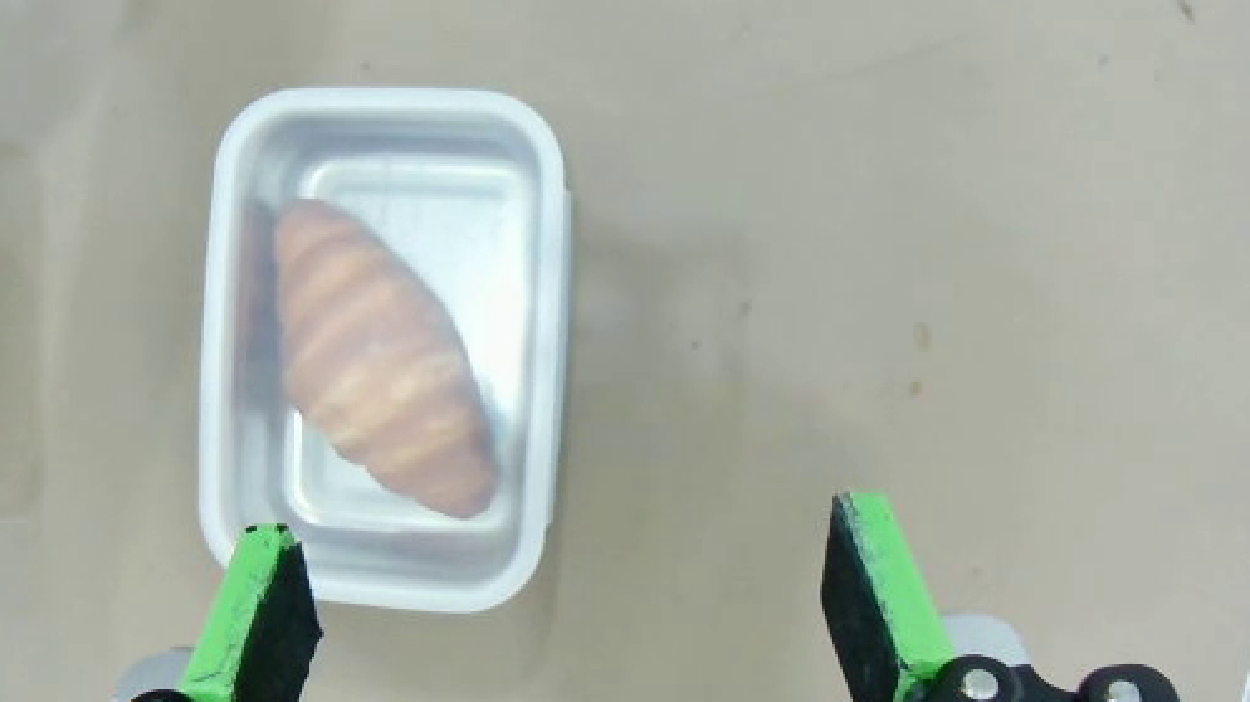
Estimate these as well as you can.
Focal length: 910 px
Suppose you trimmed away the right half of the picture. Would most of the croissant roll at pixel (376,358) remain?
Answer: yes
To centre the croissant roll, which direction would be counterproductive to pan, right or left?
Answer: right
